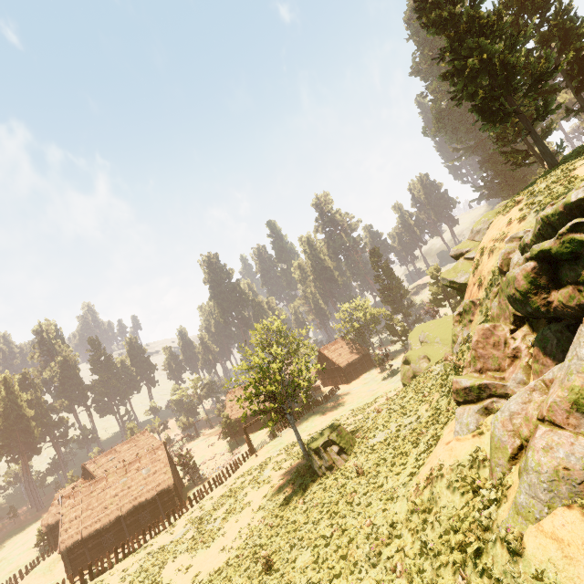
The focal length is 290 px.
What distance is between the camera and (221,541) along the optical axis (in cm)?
2195

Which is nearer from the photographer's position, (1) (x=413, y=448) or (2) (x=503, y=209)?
(1) (x=413, y=448)

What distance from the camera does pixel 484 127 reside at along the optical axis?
1822 centimetres

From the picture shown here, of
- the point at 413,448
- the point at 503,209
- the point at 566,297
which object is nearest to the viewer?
the point at 566,297

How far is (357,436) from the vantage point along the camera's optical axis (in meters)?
22.5

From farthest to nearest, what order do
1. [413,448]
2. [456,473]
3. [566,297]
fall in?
[413,448], [456,473], [566,297]

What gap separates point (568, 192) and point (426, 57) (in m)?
69.1

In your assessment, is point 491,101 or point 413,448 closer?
point 413,448

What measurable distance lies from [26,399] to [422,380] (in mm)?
87435

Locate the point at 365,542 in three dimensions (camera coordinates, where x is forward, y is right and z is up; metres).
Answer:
(11.57, 2.91, -9.93)

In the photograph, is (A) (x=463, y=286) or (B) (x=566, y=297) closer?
(B) (x=566, y=297)

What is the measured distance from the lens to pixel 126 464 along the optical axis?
39.2m

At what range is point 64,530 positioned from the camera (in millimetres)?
33406

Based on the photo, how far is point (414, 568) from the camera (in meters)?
8.82

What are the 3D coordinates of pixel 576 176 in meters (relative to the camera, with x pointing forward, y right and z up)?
(13.34, 12.99, 5.27)

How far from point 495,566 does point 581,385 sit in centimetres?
432

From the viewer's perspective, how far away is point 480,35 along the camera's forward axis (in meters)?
17.4

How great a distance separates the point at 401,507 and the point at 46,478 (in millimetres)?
104231

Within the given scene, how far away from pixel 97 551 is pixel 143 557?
582 inches

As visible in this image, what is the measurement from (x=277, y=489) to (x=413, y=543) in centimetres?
1699

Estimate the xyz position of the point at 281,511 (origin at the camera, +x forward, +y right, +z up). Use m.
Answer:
(20.28, -0.73, -15.24)

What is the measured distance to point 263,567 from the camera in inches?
599

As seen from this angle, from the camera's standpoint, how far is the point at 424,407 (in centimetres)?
1867
